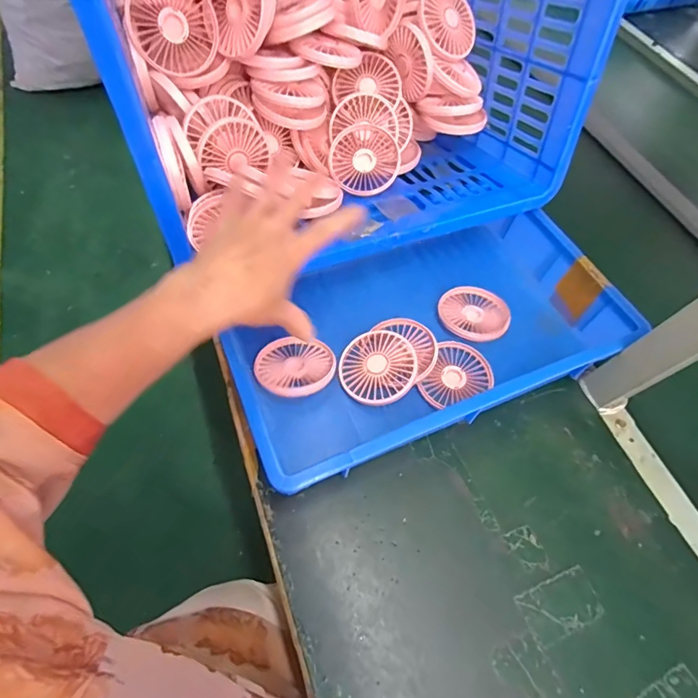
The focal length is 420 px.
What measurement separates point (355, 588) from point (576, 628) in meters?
0.206

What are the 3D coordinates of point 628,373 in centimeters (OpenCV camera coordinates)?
(29.5, 2.6, 43.7)

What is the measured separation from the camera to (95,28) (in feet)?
0.850

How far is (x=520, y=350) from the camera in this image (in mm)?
507

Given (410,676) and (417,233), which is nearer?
(410,676)

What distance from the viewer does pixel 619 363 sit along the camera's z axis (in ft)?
1.462

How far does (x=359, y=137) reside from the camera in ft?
1.714

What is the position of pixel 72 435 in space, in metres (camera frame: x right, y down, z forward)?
(-0.176, 0.055, 0.265)

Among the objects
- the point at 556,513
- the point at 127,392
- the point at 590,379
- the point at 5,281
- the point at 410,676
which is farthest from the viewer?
the point at 5,281

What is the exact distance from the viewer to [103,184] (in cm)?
142.9

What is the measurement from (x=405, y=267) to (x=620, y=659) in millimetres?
464

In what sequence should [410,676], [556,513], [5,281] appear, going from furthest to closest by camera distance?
1. [5,281]
2. [556,513]
3. [410,676]

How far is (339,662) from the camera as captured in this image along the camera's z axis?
1.177ft

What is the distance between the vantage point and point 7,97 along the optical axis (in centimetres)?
160.4

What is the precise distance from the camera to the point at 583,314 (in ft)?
1.686

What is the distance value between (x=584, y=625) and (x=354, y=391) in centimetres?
30.7

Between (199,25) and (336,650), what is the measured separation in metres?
0.637

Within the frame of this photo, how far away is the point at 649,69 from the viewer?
995mm

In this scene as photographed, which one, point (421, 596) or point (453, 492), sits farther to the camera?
point (453, 492)

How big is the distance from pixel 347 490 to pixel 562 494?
228mm

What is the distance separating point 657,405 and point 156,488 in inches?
52.35

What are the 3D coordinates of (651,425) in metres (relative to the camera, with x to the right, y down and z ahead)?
(0.824, 0.208, 1.133)

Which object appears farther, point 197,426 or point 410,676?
point 197,426
